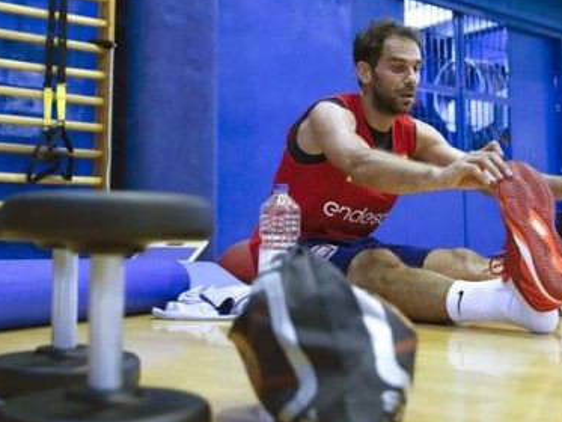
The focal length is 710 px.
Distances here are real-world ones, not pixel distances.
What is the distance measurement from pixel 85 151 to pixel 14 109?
39 cm

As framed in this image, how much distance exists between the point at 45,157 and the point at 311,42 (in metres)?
1.80

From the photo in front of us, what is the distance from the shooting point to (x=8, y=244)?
3.30m

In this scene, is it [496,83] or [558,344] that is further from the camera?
[496,83]

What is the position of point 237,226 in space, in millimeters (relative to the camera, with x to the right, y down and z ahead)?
(-245, 88, 3925)

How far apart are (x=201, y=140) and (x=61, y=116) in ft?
2.27

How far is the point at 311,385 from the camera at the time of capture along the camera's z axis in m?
0.74

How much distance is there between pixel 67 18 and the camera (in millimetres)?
3453

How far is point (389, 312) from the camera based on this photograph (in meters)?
0.81

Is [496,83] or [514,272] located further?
[496,83]

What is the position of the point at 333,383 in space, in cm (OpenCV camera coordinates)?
(5, 18, 72)

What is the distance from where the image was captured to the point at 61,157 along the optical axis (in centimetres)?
345

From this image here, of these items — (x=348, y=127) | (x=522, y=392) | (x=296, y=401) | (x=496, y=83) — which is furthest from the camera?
(x=496, y=83)

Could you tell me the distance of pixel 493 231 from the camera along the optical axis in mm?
5364

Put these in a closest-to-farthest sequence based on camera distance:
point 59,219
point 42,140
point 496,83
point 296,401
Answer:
point 59,219 < point 296,401 < point 42,140 < point 496,83

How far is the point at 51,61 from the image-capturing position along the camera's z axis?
11.1ft

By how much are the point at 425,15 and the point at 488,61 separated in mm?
744

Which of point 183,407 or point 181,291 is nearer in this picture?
point 183,407

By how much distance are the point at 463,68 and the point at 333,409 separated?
496cm

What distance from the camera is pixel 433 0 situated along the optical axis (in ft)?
16.9

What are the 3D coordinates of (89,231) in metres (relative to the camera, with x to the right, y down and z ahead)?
(-0.17, 0.02, 0.62)

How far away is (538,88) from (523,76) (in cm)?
22

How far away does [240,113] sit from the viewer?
4.00 meters
